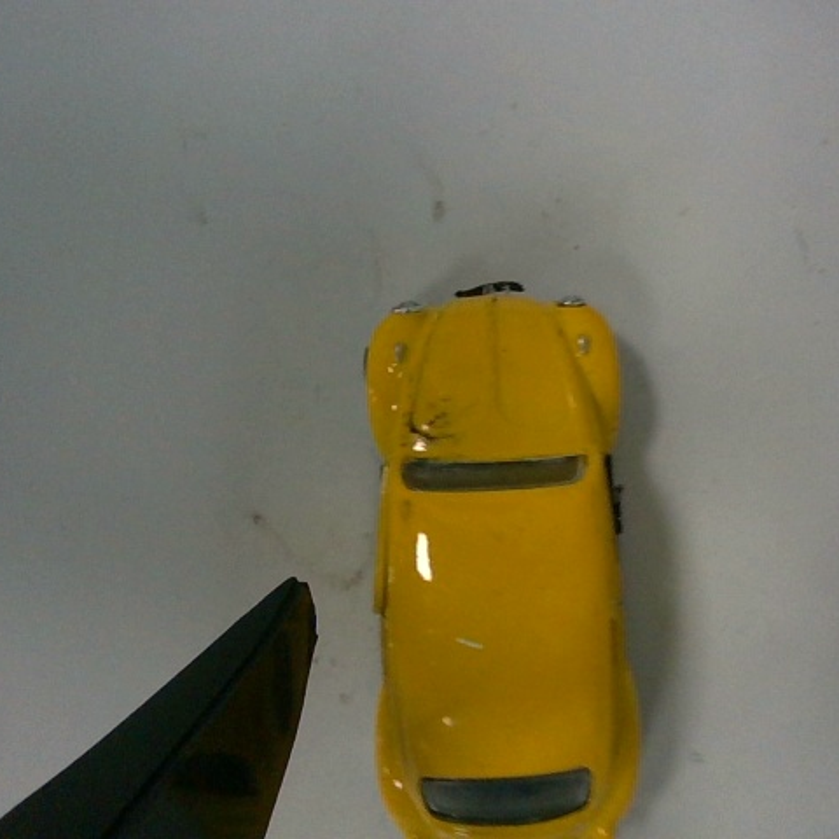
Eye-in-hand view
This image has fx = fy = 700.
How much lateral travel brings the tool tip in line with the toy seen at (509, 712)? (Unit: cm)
0.8 to the left
